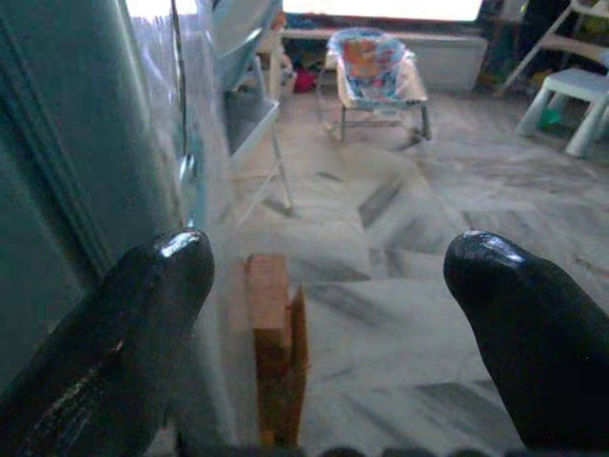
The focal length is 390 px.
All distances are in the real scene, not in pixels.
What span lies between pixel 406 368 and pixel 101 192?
909 mm

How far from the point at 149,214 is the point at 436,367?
92.8 cm

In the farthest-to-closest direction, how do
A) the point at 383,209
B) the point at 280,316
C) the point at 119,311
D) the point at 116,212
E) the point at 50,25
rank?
1. the point at 383,209
2. the point at 280,316
3. the point at 116,212
4. the point at 50,25
5. the point at 119,311

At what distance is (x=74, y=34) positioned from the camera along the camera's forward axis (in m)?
0.09

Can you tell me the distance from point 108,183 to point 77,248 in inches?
1.07

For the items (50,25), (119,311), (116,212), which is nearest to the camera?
(119,311)

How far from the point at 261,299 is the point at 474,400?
52.3 cm

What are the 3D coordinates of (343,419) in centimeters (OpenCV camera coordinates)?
(7.6, 40.4, 82.0)

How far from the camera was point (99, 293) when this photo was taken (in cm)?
6.9

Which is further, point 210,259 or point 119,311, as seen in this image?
point 210,259

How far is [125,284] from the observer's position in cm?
7.1

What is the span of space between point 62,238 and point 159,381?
0.07 meters

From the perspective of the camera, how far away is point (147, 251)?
8.1 centimetres

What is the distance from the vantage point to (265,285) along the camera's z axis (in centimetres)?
83.8

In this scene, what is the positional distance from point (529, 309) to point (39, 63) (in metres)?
0.12

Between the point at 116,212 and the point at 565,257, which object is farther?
the point at 565,257

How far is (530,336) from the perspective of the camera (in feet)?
0.23

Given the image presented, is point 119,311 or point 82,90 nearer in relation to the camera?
point 119,311

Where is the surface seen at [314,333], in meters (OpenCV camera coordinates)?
(0.016, 0.260, 0.961)

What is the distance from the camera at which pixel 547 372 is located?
6.7cm

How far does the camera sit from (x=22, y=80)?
0.09 metres

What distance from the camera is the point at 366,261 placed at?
115.7 cm

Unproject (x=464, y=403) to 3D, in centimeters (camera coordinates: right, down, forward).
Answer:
(34.5, 38.4, 85.2)
